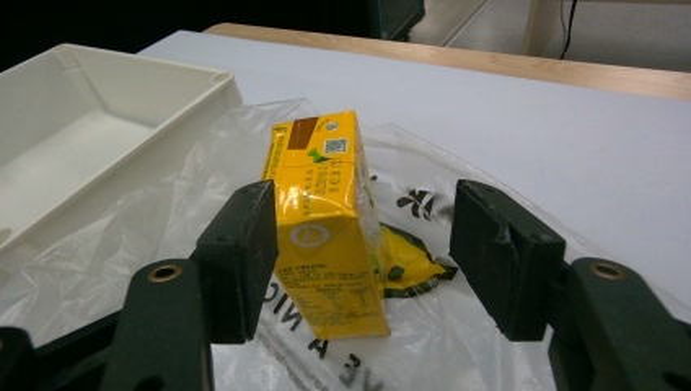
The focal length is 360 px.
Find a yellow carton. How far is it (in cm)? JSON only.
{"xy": [330, 233], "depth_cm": 12.9}
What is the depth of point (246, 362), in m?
0.198
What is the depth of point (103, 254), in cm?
20.5
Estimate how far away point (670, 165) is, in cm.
24.1
